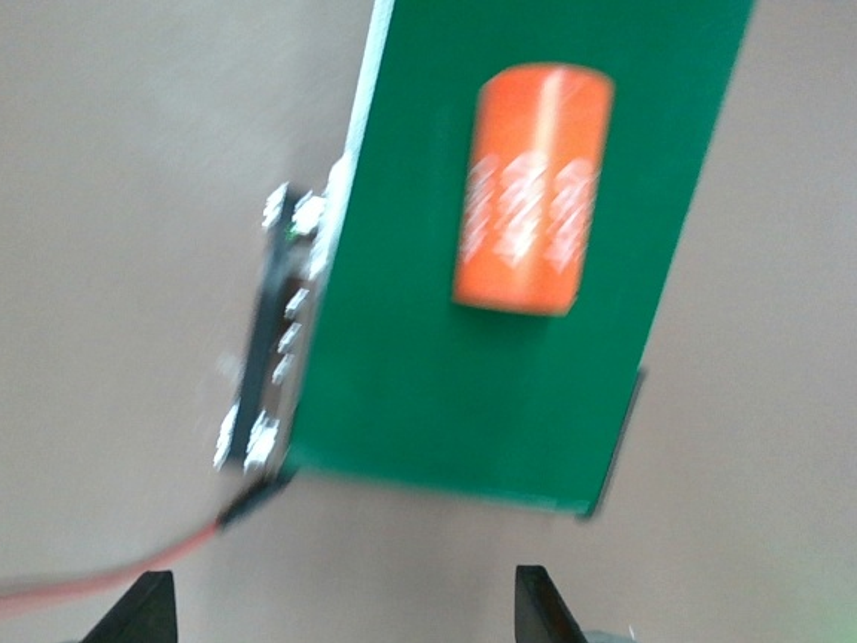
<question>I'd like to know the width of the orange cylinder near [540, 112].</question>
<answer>4.8 centimeters.</answer>
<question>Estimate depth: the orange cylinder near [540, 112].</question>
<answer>20.3 centimeters.</answer>
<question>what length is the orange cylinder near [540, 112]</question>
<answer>8.8 centimeters.</answer>
